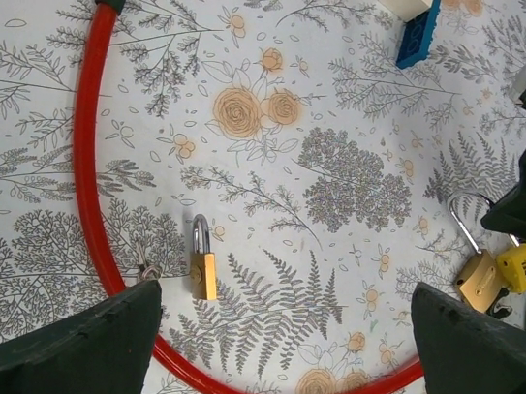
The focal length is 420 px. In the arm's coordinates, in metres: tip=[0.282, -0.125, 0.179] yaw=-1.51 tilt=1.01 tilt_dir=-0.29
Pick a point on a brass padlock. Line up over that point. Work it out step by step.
Brass padlock: at (202, 258)
Where the gripper would land: (170, 272)
Error right in the image: about 0.015 m
Error up in the image: about 0.010 m
Image right, in the arm's axes = (cos(yaw), sin(yaw)) = (cos(-1.51), sin(-1.51)) = (0.061, -0.998)
Image up, in the arm's axes = (-sin(yaw), cos(yaw)) = (0.998, 0.061)
Move = error right * image right + error up * image up = 0.015 * (0.061, -0.998) + 0.010 * (0.998, 0.061) = (0.011, -0.014) m
New position = tip + move = (0.282, -0.125) + (0.011, -0.014) = (0.293, -0.139) m
Length of the move = sqrt(0.011^2 + (-0.014)^2) = 0.018 m
Lined up to begin with (within 0.02 m)? 0.018 < 0.02, so yes
